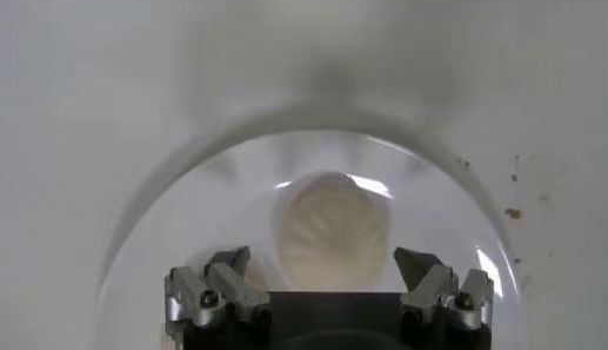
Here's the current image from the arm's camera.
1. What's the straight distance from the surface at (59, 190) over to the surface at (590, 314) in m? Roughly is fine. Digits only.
0.44
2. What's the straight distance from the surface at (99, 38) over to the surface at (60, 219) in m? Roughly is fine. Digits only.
0.14
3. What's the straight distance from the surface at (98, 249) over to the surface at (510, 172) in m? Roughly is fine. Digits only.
0.33
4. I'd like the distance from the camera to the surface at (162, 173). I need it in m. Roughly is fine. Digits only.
0.29
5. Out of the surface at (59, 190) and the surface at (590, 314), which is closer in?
surface at (59, 190)
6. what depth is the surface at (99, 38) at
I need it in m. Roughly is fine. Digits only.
0.29
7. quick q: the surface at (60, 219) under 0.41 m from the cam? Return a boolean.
True
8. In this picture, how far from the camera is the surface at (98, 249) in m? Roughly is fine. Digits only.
0.29
